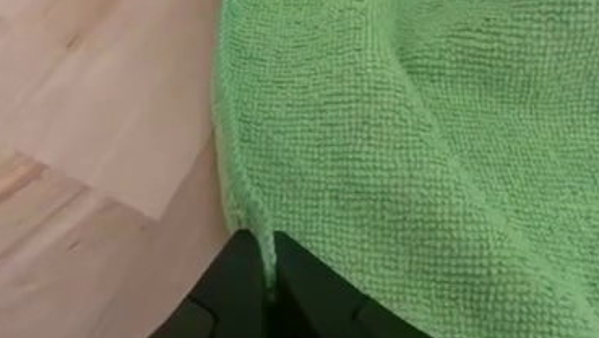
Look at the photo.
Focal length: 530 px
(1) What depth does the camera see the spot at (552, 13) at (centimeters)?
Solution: 15.7 cm
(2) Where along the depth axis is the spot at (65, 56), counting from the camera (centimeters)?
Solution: 14.3 cm
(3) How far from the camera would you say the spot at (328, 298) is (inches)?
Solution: 3.0 in
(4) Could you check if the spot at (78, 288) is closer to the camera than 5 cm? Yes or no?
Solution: no
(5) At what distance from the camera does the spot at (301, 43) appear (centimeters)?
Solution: 15.0 cm
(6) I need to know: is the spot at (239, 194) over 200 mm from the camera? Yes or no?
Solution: no
